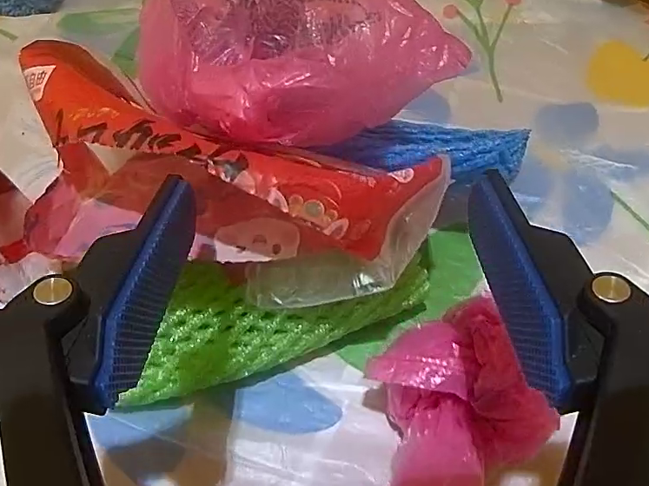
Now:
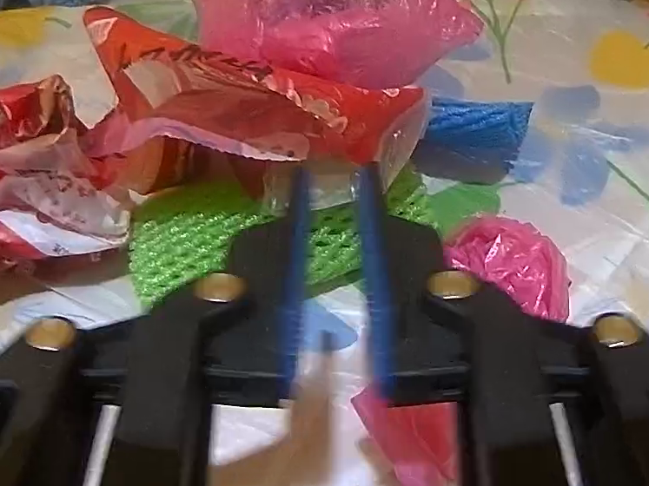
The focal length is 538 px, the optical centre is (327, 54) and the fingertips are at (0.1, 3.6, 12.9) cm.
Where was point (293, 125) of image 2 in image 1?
[252, 209]
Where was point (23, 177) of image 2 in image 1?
out of view
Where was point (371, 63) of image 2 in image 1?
[323, 111]
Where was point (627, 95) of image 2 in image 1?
[628, 115]
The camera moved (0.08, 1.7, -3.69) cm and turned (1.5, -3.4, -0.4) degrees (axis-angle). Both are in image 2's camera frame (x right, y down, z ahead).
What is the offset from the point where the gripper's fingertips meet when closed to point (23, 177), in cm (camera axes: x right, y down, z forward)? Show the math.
Same point in image 1: out of view, so can't triangulate
Estimated depth ≈ 18.5 cm
Right of the camera ≈ -12.1 cm
Down from the camera ≈ 4.9 cm
Offset = (right, down, depth) − fingertips = (-12.1, 4.9, 18.5) − (0.1, 3.6, 12.9) = (-12.2, 1.3, 5.6) cm
Between the fingers? no
